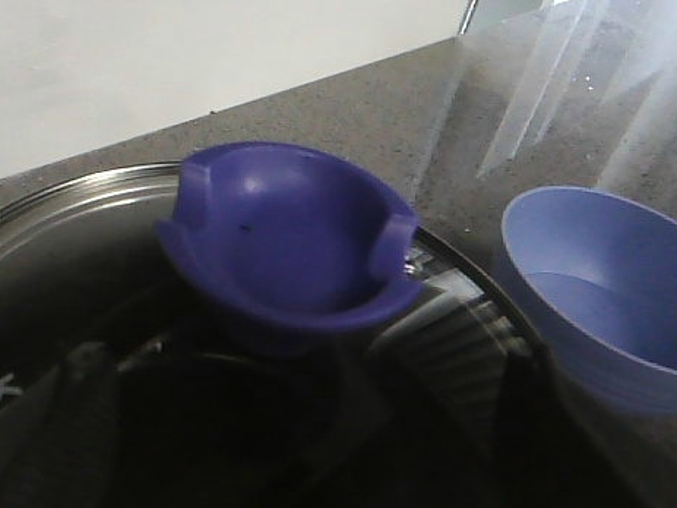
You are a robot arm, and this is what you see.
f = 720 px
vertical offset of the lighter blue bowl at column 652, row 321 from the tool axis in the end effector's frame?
Go 6.1 in down.
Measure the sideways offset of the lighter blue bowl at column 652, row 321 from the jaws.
Just about 8.2 in to the right.
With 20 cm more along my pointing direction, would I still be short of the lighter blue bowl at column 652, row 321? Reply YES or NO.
YES
